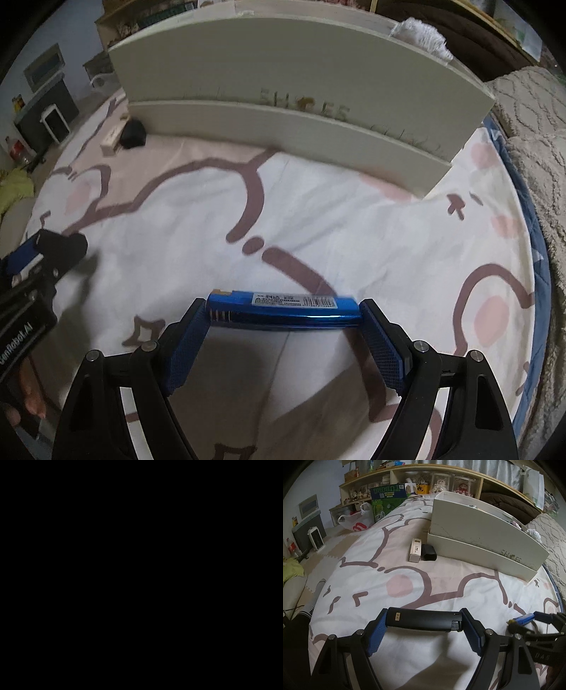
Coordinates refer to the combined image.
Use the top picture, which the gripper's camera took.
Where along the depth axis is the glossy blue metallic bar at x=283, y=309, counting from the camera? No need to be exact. 10 centimeters.
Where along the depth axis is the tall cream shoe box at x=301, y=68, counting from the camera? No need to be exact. 10 centimeters.
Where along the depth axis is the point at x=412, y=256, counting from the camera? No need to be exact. 13 centimeters.
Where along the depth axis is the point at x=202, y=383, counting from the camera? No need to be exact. 10 centimeters.
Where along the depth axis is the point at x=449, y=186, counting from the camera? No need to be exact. 16 centimeters.
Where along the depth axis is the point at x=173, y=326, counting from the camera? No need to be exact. 8 centimeters.
